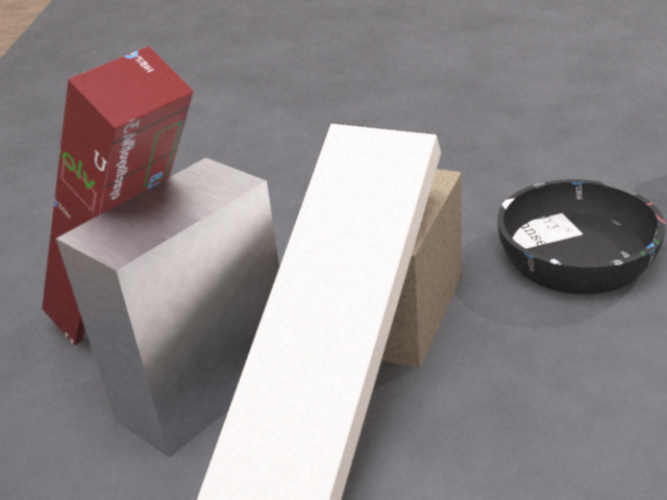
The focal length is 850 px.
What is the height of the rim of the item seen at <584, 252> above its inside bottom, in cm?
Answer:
2.0 centimeters
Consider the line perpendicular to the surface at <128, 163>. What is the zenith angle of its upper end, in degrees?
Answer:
59 deg
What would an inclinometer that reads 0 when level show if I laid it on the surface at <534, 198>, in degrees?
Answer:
80 deg
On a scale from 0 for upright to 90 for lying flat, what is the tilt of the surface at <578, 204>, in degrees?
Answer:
22 deg
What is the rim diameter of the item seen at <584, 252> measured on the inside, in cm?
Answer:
9.0 centimeters
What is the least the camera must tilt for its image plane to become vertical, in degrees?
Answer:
34 deg
